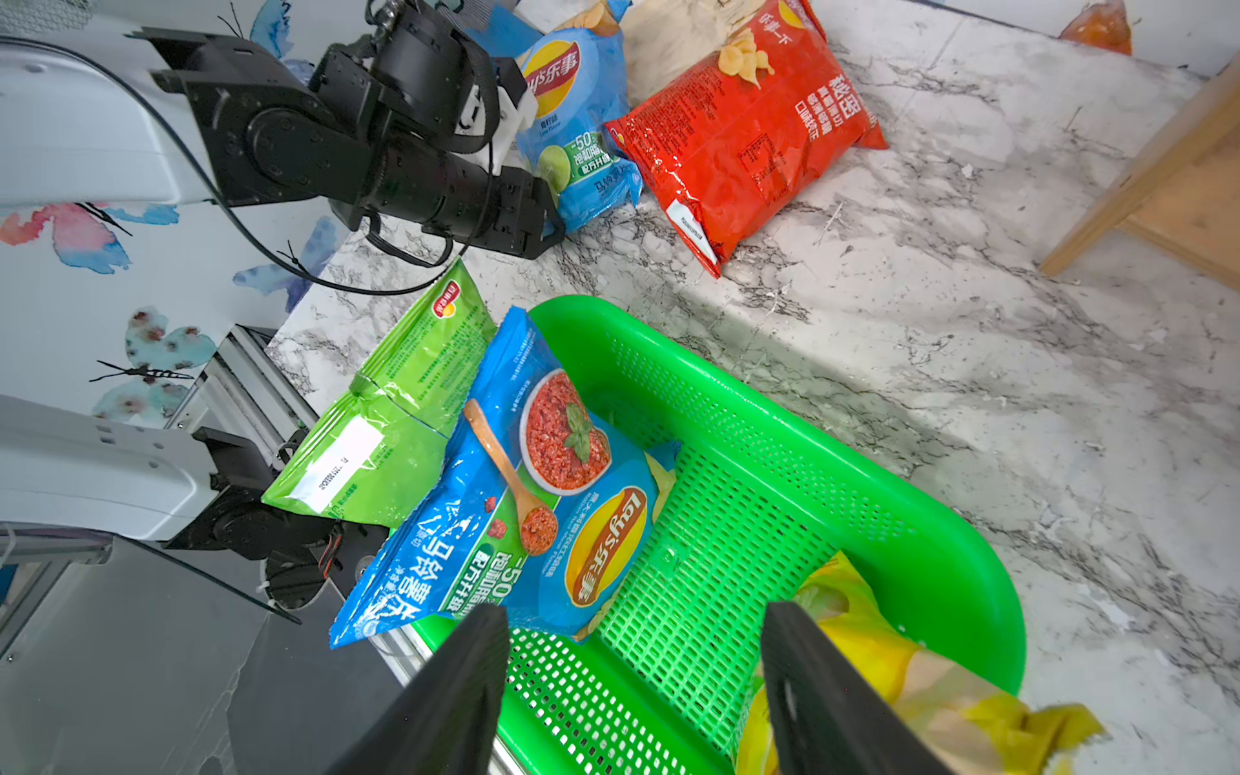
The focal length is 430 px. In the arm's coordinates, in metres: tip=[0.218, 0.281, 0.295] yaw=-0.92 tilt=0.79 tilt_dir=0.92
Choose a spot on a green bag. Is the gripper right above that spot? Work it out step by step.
Green bag: at (363, 469)
Going straight down, the gripper lands at: (714, 556)
Offset right in the picture: about -0.183 m
Offset up in the picture: about 0.049 m
Picture right, in the arm's axes = (cos(yaw), sin(yaw)) = (cos(-0.92), sin(-0.92)) = (0.606, -0.796)
Picture up, in the arm's axes = (-sin(yaw), cos(yaw)) = (0.796, 0.606)
Move = offset right * picture right + offset up * picture up = -0.183 * (0.606, -0.796) + 0.049 * (0.796, 0.606) = (-0.072, 0.175) m
New position = tip + move = (0.218, 0.281) + (-0.072, 0.175) = (0.146, 0.456) m
Length of the move = sqrt((-0.072)^2 + 0.175^2) = 0.189 m
Lined up (within 0.02 m)? 0.189 >= 0.02, so no
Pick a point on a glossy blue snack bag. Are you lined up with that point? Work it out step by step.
Glossy blue snack bag: at (549, 563)
Going straight down, the gripper lands at: (714, 556)
Offset right in the picture: about -0.083 m
Offset up in the picture: about 0.002 m
Picture right, in the arm's axes = (cos(yaw), sin(yaw)) = (cos(-0.92), sin(-0.92)) = (0.606, -0.796)
Picture up, in the arm's axes = (-sin(yaw), cos(yaw)) = (0.796, 0.606)
Move = offset right * picture right + offset up * picture up = -0.083 * (0.606, -0.796) + 0.002 * (0.796, 0.606) = (-0.049, 0.067) m
New position = tip + move = (0.218, 0.281) + (-0.049, 0.067) = (0.169, 0.348) m
Length of the move = sqrt((-0.049)^2 + 0.067^2) = 0.083 m
Lined up (within 0.02 m)? 0.083 >= 0.02, so no
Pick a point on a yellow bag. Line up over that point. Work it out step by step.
Yellow bag: at (966, 719)
Going straight down, the gripper lands at: (714, 556)
Offset right in the picture: about 0.101 m
Offset up in the picture: about -0.042 m
Picture right, in the arm's axes = (cos(yaw), sin(yaw)) = (cos(-0.92), sin(-0.92)) = (0.606, -0.796)
Picture up, in the arm's axes = (-sin(yaw), cos(yaw)) = (0.796, 0.606)
Move = offset right * picture right + offset up * picture up = 0.101 * (0.606, -0.796) + (-0.042) * (0.796, 0.606) = (0.028, -0.106) m
New position = tip + move = (0.218, 0.281) + (0.028, -0.106) = (0.246, 0.175) m
Length of the move = sqrt(0.028^2 + (-0.106)^2) = 0.110 m
Lined up to begin with (within 0.02 m)? 0.110 >= 0.02, so no
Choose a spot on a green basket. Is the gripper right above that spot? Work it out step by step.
Green basket: at (626, 703)
Going straight down, the gripper lands at: (714, 556)
Offset right in the picture: about -0.072 m
Offset up in the picture: about -0.102 m
Picture right, in the arm's axes = (cos(yaw), sin(yaw)) = (cos(-0.92), sin(-0.92)) = (0.606, -0.796)
Picture up, in the arm's axes = (-sin(yaw), cos(yaw)) = (0.796, 0.606)
Move = offset right * picture right + offset up * picture up = -0.072 * (0.606, -0.796) + (-0.102) * (0.796, 0.606) = (-0.125, -0.004) m
New position = tip + move = (0.218, 0.281) + (-0.125, -0.004) = (0.093, 0.277) m
Length of the move = sqrt((-0.125)^2 + (-0.004)^2) = 0.125 m
Lined up (within 0.02 m)? 0.125 >= 0.02, so no
